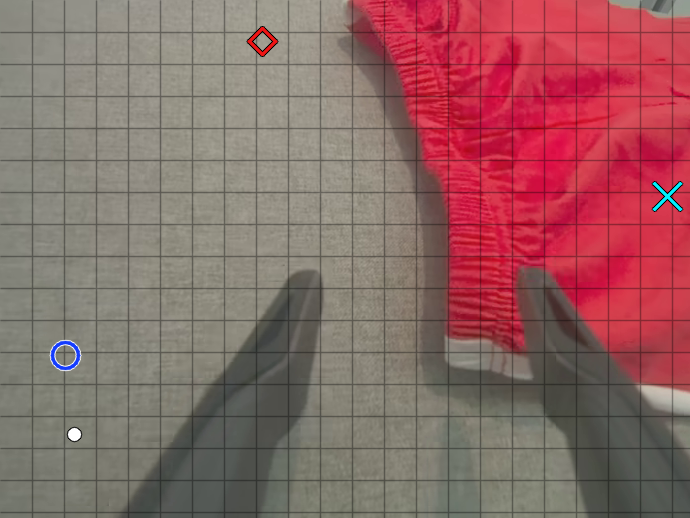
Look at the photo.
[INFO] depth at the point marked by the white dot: 0.128 m
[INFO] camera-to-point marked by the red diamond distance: 0.241 m
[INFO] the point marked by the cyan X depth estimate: 0.182 m
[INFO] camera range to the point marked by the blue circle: 0.138 m
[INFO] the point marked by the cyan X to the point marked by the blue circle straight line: 0.213 m
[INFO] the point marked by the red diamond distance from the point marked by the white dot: 0.186 m
